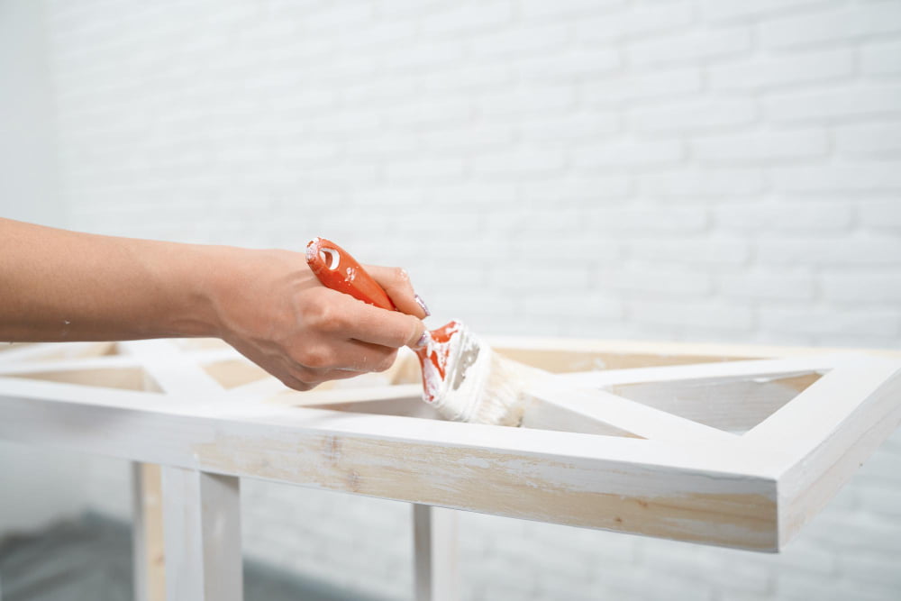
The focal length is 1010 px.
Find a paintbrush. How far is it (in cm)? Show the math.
Location: (441, 350)
Opposite edges: (308, 245), (521, 418)
Size in the image = √((521 - 308)² + (418 - 245)²) = 274 px
True size ≈ 21.0 cm
Depth = focal length × true size / size in the image = 1010 × 21.0 / 274 = 77.4 cm
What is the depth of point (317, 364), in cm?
71.4
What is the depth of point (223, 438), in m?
0.733
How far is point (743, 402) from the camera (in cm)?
82.8
